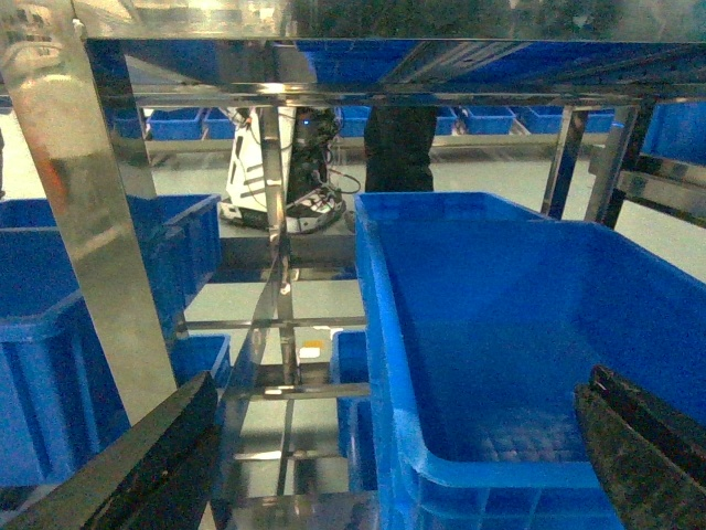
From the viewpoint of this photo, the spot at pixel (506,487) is 8.1 inches away.
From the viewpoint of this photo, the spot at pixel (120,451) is 2.9 inches away.
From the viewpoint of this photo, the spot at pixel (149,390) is 10.9 inches away.
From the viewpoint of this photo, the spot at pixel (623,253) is 21.7 inches away.
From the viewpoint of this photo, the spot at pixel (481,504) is 8.5 inches away.
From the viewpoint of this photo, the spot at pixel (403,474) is 9.1 inches away.
